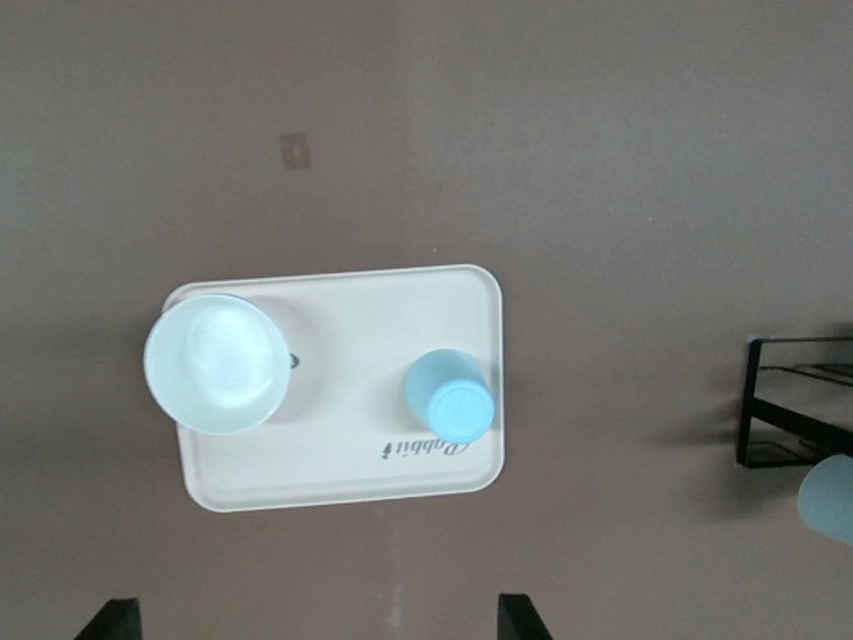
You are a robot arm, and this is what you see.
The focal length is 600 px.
Q1. Tell me how far the end effector's fingertips are from the white bowl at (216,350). Use metres. A rough figure will do. Number only.
A1. 0.40

Q2. I need to know whether the light blue cup at (446,395) is less than 0.81 m from the hand's fingertips.
A2. yep

